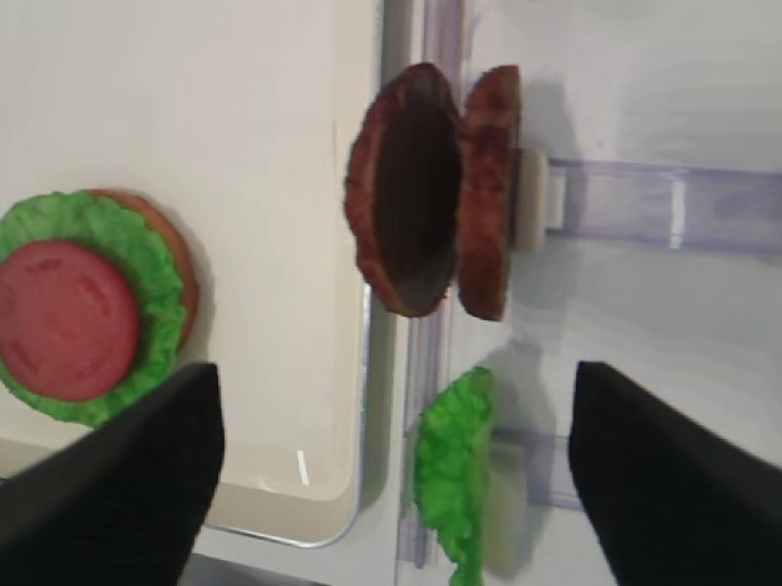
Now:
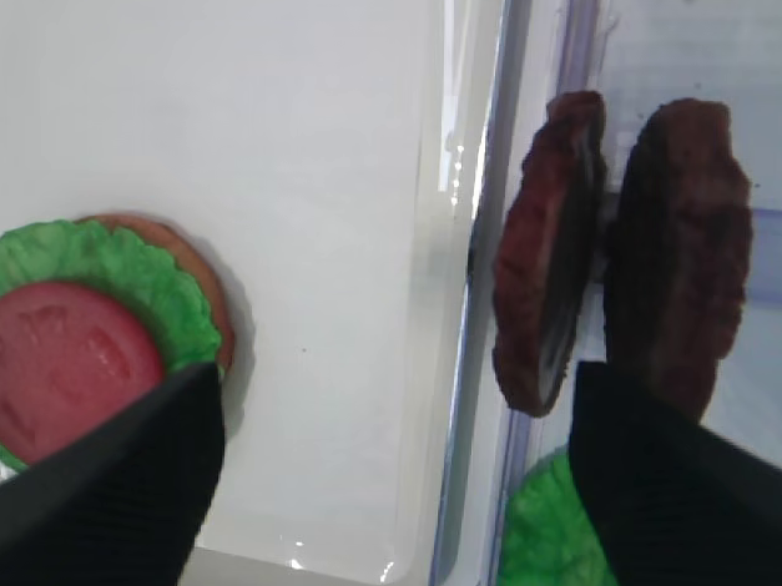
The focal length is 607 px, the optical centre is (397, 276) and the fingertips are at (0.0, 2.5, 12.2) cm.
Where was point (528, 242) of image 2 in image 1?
[360, 161]
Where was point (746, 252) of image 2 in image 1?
[508, 162]
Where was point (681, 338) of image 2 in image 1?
[469, 226]
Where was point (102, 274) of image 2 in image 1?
[90, 235]
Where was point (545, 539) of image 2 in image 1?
[452, 449]
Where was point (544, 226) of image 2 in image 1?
[369, 149]
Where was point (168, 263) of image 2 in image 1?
[140, 223]
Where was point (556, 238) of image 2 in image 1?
[379, 157]
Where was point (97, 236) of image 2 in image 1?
[85, 203]
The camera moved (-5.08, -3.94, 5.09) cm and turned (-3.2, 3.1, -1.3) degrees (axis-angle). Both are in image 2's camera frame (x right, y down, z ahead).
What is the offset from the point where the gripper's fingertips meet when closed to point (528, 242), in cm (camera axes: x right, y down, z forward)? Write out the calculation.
In image 1: (360, 161)
Lens distortion: small
Corrected for the turn = (360, 161) rotated by (3.2, -3.1, 1.3) degrees = (329, 124)
Shift in x = 329 - 528 = -199 px
Pixels from centre = 329 - 397 = -68 px
Depth = (focal length × move right - pixels from centre × move ahead) / shift = (607 × (-5.08) - (-68) × 5.09) / (-199) = (-3083.56 - (-346.12)) / (-199) = -2737.44 / (-199) = 13.8 cm
Right of the camera = (x - centre x) × depth / focal length = (528 - 397) × 13.8 / 607 = 3.0 cm
Down from the camera = (y - centre y) × depth / focal length = (242 - 276) × 13.8 / 607 = -0.8 cm
From the fingertips = (right, down, depth) - fingertips = (3.0, -0.8, 13.8) - (0.0, 2.5, 12.2) = (3.0, -3.3, 1.6) cm
Is that point where the fingertips would close? no
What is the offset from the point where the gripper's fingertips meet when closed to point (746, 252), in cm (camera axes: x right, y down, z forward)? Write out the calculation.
In image 1: (508, 162)
Lens distortion: small
Corrected for the turn = (508, 162) rotated by (3.2, -3.1, 1.3) degrees = (478, 130)
Shift in x = 478 - 746 = -268 px
Pixels from centre = 478 - 397 = 81 px
Depth = (focal length × move right - pixels from centre × move ahead) / shift = (607 × (-5.08) - 81 × 5.09) / (-268) = (-3083.56 - 412.29) / (-268) = -3495.85 / (-268) = 13.0 cm
Right of the camera = (x - centre x) × depth / focal length = (746 - 397) × 13.0 / 607 = 7.5 cm
Down from the camera = (y - centre y) × depth / focal length = (252 - 276) × 13.0 / 607 = -0.5 cm
From the fingertips = (right, down, depth) - fingertips = (7.5, -0.5, 13.0) - (0.0, 2.5, 12.2) = (7.5, -3.0, 0.8) cm
Is that point where the fingertips would close? no
